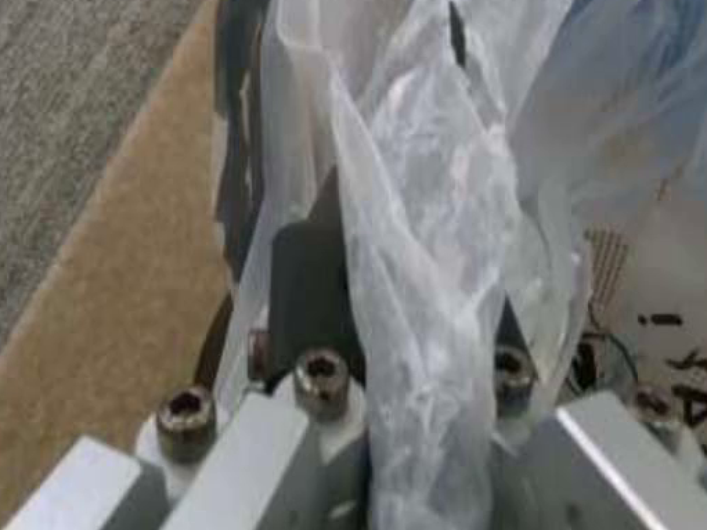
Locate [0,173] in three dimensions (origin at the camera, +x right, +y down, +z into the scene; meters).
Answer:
(-0.214, -0.041, 0.392)

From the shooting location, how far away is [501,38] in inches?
4.37

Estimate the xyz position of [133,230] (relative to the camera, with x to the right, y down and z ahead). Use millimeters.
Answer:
(-133, -16, 398)

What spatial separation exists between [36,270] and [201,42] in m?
0.169

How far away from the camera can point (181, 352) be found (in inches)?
14.88

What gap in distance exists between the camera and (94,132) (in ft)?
1.378

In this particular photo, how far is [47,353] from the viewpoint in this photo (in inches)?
14.02

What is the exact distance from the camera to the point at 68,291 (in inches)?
14.67

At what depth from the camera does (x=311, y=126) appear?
0.130 metres

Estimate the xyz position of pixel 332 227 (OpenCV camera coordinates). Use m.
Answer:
(-0.004, -0.005, 0.120)

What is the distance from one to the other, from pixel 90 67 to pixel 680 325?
369mm

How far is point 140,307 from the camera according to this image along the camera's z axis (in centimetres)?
38.1

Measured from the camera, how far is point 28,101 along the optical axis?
41.6 cm

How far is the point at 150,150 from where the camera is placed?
42.3cm

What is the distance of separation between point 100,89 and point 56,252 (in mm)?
97
